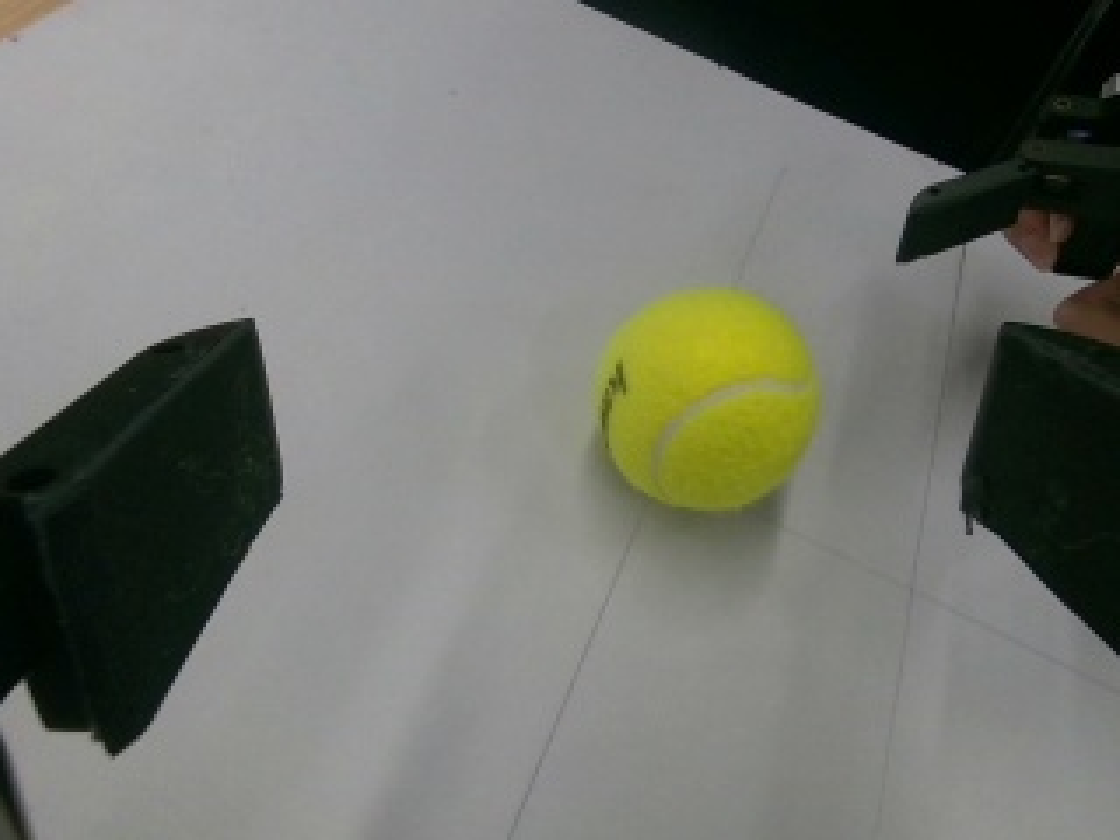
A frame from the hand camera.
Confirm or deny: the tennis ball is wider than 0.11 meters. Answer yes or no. No.
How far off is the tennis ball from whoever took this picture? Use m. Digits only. 0.203
